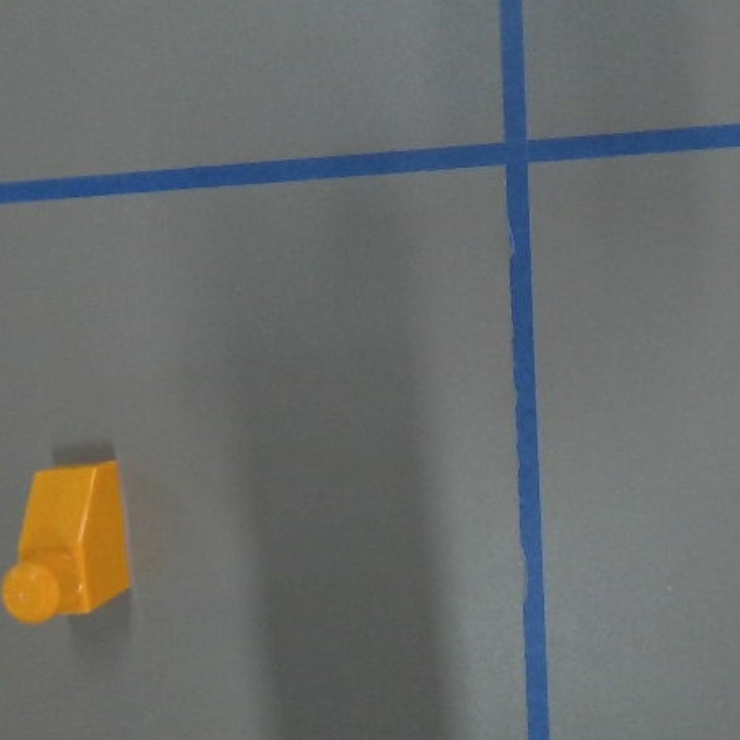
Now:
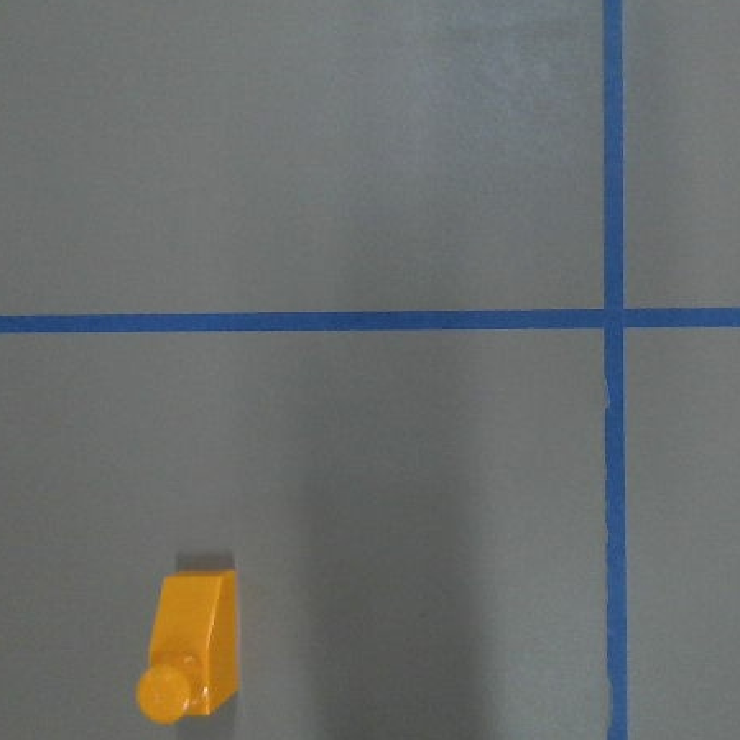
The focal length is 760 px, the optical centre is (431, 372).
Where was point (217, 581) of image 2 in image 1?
[92, 473]
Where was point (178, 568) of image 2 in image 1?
[55, 462]
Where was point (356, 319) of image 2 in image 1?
[226, 174]
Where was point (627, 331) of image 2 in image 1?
[531, 167]
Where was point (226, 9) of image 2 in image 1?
out of view
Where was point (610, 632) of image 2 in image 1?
[525, 503]
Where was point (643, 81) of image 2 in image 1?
out of view
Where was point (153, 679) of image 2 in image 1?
[18, 577]
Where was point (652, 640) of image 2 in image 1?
[570, 509]
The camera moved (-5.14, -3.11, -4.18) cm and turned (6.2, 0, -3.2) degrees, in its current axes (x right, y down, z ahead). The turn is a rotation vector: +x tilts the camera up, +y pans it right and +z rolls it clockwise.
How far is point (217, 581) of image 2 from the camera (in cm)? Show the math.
In image 1: (92, 473)
Lens distortion: small
Corrected for the turn = (92, 473) rotated by (-6.2, 0, 3.2) degrees = (78, 539)
Parallax in x = 78 - 217 = -139 px
Pixels from centre = 78 - 431 = -353 px
Depth = (focal length * move right - pixels from centre * move ahead) / parallax = (760 * (-5.14) - (-353) * (-4.18)) / (-139) = (-3906.4 - 1475.54) / (-139) = -5381.94 / (-139) = 38.7 cm
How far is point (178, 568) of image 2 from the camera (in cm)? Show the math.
In image 1: (55, 462)
Lens distortion: small
Corrected for the turn = (55, 462) rotated by (-6.2, 0, 3.2) degrees = (42, 525)
Parallax in x = 42 - 178 = -136 px
Pixels from centre = 42 - 431 = -389 px
Depth = (focal length * move right - pixels from centre * move ahead) / parallax = (760 * (-5.14) - (-389) * (-4.18)) / (-136) = (-3906.4 - 1626.02) / (-136) = -5532.42 / (-136) = 40.7 cm
